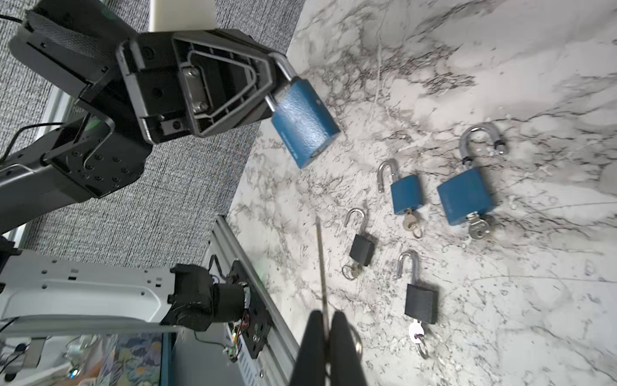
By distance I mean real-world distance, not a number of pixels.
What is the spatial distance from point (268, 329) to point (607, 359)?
0.429 m

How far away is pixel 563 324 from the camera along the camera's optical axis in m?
0.205

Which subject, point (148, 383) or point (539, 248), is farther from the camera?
point (148, 383)

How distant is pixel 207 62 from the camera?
0.194 m

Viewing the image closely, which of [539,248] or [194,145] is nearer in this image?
[539,248]

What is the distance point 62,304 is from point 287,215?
1.040 feet

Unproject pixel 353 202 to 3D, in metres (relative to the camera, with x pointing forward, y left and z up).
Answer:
(0.412, -0.064, -0.010)

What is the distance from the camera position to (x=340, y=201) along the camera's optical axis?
17.08 inches

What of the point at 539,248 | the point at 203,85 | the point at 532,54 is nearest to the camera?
the point at 203,85

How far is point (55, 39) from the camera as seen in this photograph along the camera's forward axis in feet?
0.711

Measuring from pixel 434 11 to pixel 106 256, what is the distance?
85.8 centimetres

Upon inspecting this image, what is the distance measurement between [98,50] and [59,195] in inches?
6.02

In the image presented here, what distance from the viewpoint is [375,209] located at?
375mm

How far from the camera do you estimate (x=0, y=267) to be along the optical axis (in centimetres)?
37.8

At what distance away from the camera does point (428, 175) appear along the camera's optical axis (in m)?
0.319

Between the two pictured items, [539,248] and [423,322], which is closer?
[539,248]

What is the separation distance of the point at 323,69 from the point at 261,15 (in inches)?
12.70

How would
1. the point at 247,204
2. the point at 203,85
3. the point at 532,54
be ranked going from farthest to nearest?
1. the point at 247,204
2. the point at 532,54
3. the point at 203,85

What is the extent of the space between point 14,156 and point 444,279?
438 millimetres

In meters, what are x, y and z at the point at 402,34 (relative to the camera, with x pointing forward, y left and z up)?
(0.400, -0.139, 0.221)

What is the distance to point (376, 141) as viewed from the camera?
0.397 meters

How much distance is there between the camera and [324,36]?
1.938 ft

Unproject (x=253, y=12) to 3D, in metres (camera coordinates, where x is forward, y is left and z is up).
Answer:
(0.736, 0.143, 0.446)
